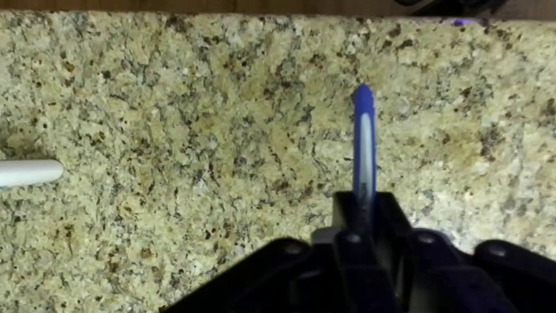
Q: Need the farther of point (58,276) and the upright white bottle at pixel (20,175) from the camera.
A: point (58,276)
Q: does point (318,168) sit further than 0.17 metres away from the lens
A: yes
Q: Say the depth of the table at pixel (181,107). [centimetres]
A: 36.4
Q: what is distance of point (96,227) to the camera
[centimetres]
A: 38.4
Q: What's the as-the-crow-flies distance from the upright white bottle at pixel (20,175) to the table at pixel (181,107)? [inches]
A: 5.3
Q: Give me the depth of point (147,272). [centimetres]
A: 37.5
